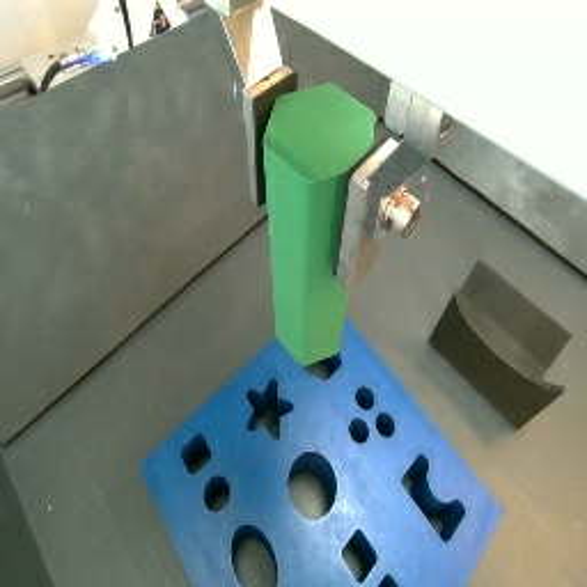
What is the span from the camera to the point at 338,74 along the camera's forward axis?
563 mm

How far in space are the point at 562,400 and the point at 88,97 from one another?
1.780 ft

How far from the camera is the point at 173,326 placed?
430 millimetres

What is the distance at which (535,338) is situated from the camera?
42.3cm

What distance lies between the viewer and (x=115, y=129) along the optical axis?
324mm

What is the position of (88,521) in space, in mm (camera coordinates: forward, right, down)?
(333, -186, 159)

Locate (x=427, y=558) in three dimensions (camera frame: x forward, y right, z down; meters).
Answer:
(0.289, 0.115, 0.160)

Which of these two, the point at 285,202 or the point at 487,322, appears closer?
the point at 285,202

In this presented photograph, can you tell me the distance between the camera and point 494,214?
1.787ft

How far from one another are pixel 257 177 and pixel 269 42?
0.039m

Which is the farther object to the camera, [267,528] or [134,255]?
[134,255]

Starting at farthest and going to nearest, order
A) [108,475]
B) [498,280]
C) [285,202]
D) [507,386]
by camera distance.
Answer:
[498,280], [507,386], [108,475], [285,202]

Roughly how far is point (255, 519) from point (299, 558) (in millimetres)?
42

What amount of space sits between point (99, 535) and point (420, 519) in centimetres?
28.9

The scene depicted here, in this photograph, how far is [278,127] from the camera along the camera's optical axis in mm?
132

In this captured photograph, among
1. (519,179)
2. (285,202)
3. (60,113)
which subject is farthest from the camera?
(519,179)

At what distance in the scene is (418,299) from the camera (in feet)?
1.528

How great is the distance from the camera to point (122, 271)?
387mm

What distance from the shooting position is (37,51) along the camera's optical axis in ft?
2.113

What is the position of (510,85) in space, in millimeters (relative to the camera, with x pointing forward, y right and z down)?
(63, 40, -28)

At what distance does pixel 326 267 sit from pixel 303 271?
1.0 cm

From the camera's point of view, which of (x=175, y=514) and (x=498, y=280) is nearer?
(x=175, y=514)

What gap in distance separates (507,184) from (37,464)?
0.652 meters
